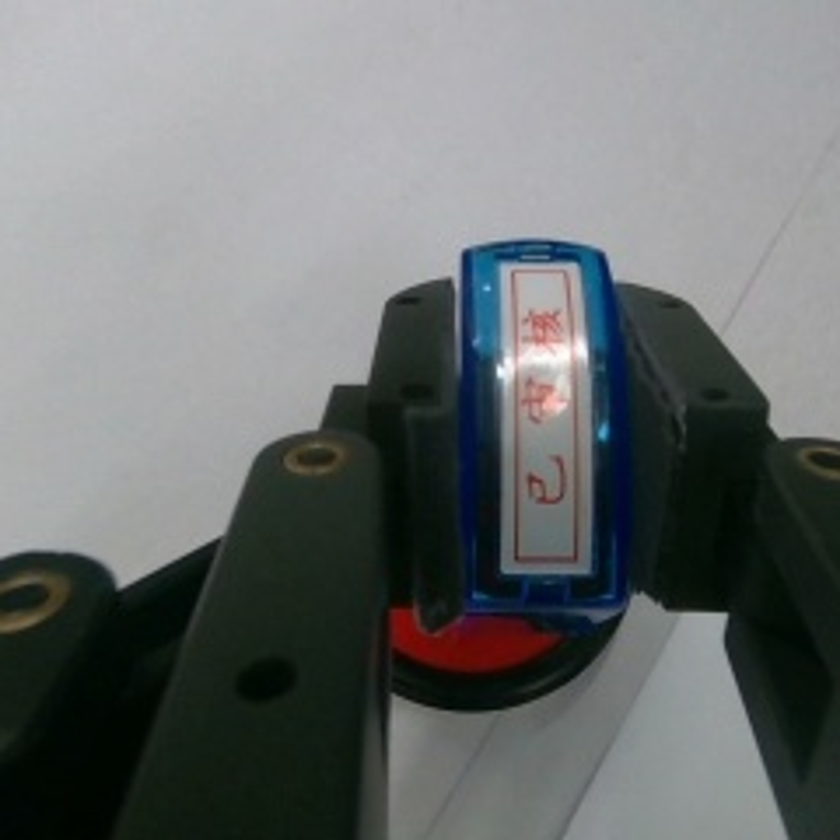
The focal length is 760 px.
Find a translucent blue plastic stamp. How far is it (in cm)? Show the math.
Pixel: (544, 411)
Edge pixels: (541, 242), (548, 617)
Size in pixels = sqrt((548 - 541)^2 + (617 - 242)^2) = 375 px
Physical size ≈ 4.6 cm
Depth = focal length * physical size / size in pixels = 760 * 4.6 / 375 = 9.3 cm
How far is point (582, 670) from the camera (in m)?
0.148
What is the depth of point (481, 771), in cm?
14.9
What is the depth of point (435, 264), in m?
0.189
